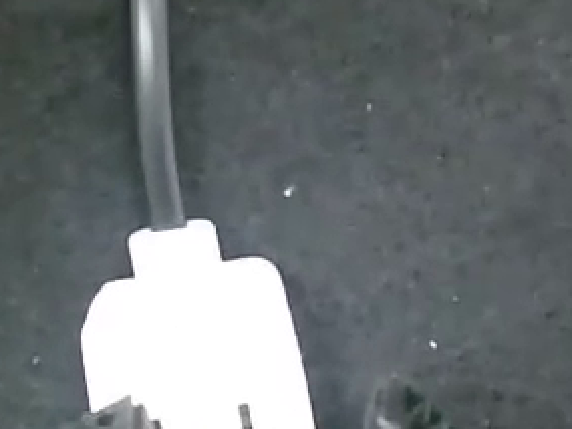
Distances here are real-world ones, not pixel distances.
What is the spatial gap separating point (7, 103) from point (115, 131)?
0.049ft

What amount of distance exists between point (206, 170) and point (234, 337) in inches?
0.94

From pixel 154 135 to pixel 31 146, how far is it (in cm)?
1.7

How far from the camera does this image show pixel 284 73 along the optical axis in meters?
0.13

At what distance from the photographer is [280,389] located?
0.412 ft

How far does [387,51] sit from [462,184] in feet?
0.07

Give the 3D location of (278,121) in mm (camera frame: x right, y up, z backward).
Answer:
(-1, 13, -128)

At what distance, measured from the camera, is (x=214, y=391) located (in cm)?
12.4

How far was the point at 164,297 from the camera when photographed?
12.9cm

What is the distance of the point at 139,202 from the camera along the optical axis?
0.13 m

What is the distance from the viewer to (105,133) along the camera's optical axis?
12.6 centimetres

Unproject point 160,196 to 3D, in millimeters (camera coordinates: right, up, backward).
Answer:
(-18, 3, -128)

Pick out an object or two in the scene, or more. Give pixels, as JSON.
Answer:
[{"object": "black cable", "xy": [148, 29]}]

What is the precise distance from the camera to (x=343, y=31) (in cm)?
12.6

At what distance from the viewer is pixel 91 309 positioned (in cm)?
13.2
